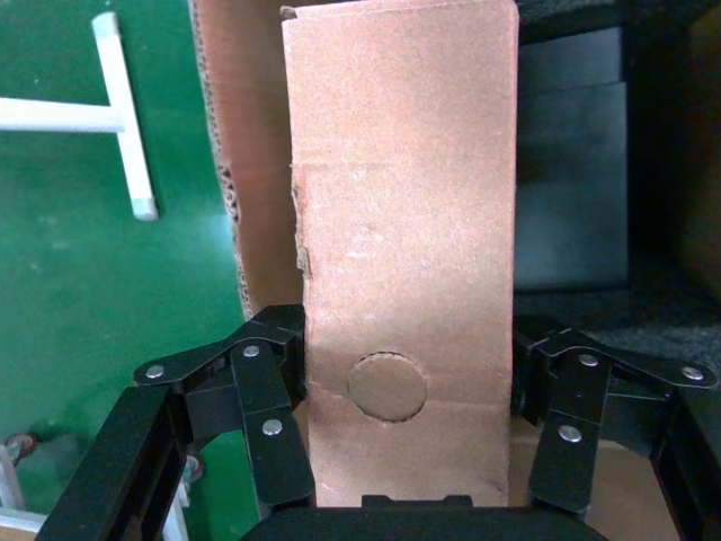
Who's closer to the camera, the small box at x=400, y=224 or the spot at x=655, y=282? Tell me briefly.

The small box at x=400, y=224 is closest.

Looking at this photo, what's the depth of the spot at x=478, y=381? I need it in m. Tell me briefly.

Around 0.128 m.

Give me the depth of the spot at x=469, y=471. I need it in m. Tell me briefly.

The camera is 0.133 m from the spot at x=469, y=471.

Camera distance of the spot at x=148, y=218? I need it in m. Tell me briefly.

Depth: 1.348 m.

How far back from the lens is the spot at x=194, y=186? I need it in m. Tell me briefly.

Around 1.407 m.

